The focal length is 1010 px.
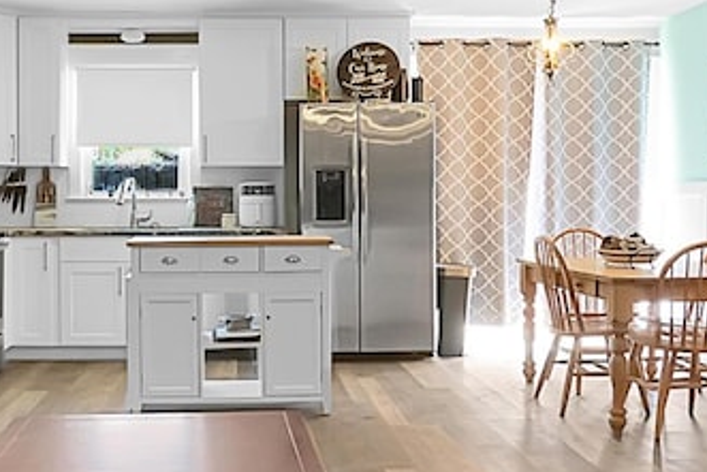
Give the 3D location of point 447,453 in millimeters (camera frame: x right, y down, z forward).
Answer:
(402, 946, 4432)

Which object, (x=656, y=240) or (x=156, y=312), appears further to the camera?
(x=656, y=240)

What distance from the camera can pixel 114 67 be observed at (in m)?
7.26

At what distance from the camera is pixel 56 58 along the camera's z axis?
703cm

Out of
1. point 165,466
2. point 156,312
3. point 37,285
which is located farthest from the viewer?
point 37,285

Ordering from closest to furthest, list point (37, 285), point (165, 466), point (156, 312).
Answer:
point (165, 466) → point (156, 312) → point (37, 285)

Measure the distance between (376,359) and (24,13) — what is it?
348 cm

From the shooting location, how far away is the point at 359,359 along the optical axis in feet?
23.0

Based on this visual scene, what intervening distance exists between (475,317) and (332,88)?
79.4 inches

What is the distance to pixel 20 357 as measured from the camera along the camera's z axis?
6.82m

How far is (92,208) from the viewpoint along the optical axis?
736cm

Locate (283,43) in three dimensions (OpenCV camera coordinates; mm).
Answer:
(-508, -1377, 7191)

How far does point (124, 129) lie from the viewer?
7.30 metres

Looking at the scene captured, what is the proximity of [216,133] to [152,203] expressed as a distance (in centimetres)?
78

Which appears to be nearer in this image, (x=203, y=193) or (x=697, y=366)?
(x=697, y=366)

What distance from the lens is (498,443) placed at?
4636 millimetres

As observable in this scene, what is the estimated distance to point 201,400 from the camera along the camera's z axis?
4.97m

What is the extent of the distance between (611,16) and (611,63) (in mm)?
351

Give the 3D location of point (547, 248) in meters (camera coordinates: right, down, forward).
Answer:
(1.03, 0.07, 5.48)

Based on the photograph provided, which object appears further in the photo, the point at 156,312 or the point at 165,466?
the point at 156,312

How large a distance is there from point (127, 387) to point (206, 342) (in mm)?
500

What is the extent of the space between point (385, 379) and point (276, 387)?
4.42 feet

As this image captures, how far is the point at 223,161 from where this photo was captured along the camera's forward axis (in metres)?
7.18
